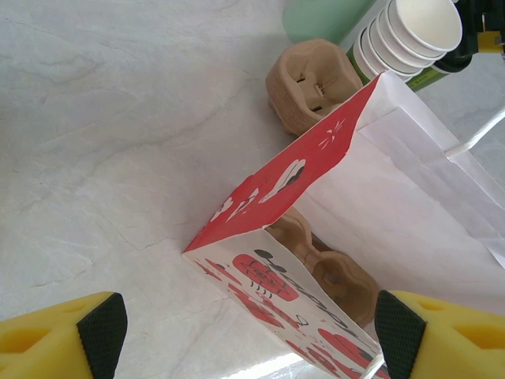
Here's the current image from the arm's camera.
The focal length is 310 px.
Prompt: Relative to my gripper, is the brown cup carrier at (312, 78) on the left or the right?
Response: right

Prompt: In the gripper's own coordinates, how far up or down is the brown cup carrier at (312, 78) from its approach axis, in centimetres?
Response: up by 2.5cm

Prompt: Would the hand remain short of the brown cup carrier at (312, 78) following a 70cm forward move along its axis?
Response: no

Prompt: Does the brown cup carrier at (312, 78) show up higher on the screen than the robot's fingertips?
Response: yes

